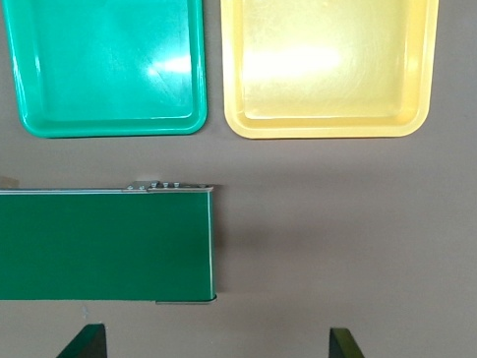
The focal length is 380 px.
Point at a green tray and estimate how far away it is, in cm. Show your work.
Position in the image: (104, 33)
Edges: (10, 49), (203, 44)
Span in the image = √((203 - 10)² + (49 - 44)²) = 193 px
Real span ≈ 25.2 cm
Distance from the camera = focal length · real span / span in the image = 380 · 25.2 / 193 = 49.6 cm
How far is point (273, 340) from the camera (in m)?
0.603
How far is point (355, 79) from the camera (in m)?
0.509
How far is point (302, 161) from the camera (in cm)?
53.6
